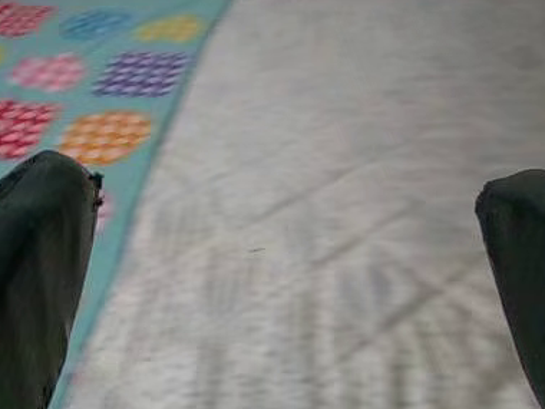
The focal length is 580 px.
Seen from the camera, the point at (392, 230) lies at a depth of 0.647 metres.
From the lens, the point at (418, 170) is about 0.726 metres away.
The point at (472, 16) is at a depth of 1.067 metres.
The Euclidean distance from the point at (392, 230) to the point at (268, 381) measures 0.226 metres.
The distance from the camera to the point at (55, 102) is 0.845 metres.
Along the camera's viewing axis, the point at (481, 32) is 1.012 metres out.
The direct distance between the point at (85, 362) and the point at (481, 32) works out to 0.840 metres.
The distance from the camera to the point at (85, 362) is 0.521 metres.
